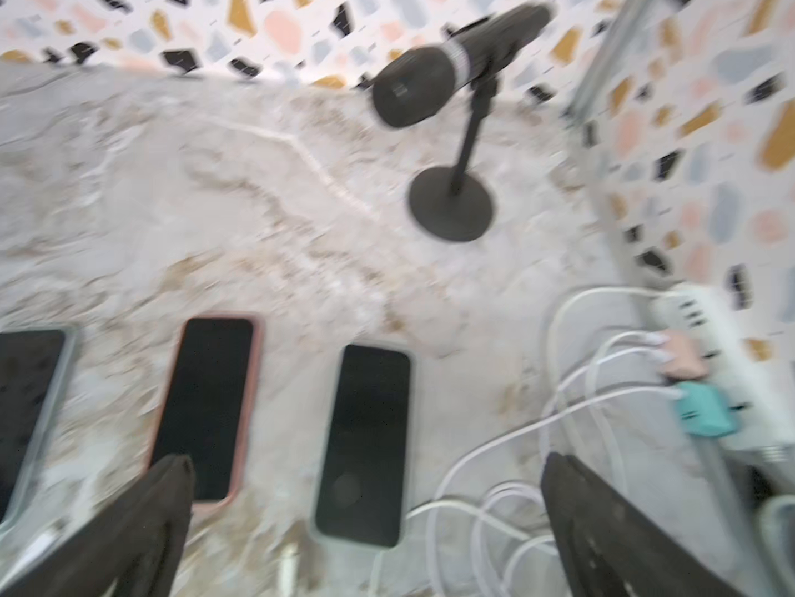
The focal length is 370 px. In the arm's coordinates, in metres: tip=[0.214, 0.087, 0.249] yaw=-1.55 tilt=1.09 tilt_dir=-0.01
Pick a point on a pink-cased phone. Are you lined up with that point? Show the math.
Pink-cased phone: pixel (245, 426)
Going straight down, the gripper lands at: (354, 525)
Gap right in the image ~ -0.095 m
Gap up in the image ~ 0.063 m
Image right, in the arm's axes = (cos(yaw), sin(yaw)) = (cos(-1.55), sin(-1.55)) = (0.021, -1.000)
Image up, in the arm's axes = (-sin(yaw), cos(yaw)) = (1.000, 0.021)
Move = gap right * image right + gap up * image up = -0.095 * (0.021, -1.000) + 0.063 * (1.000, 0.021) = (0.061, 0.096) m
Goal = tip + move = (0.214, 0.087) + (0.061, 0.096) = (0.275, 0.183) m
Length of the move = sqrt(0.061**2 + 0.096**2) = 0.114 m
Lined up (within 0.02 m)? 0.114 >= 0.02, so no
